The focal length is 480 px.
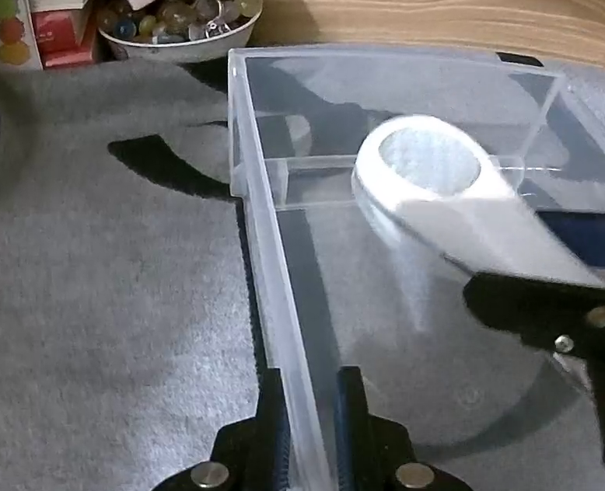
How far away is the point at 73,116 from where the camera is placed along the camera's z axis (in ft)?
0.77

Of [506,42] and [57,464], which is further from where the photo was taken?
[506,42]

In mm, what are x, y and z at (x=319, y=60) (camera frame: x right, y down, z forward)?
(7, -78, 191)

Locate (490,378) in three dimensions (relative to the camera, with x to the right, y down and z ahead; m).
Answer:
(0.076, 0.054, 0.179)

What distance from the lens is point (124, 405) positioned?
0.510 ft

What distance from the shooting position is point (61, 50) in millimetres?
227

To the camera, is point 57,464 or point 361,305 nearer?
point 57,464

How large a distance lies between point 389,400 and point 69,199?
0.17 m

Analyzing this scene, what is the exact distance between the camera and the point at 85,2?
0.21 metres

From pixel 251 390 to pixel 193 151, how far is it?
5.12 inches

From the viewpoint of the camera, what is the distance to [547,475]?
0.507 feet

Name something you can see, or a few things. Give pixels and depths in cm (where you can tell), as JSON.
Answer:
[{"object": "clear bin", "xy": [305, 350]}, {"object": "grey mat", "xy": [64, 304], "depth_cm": 17.6}]

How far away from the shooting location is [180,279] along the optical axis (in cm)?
19.1

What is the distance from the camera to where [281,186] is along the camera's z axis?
22.1cm

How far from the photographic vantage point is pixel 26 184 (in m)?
0.21

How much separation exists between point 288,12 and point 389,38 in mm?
90

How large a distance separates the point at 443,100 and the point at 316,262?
0.311ft
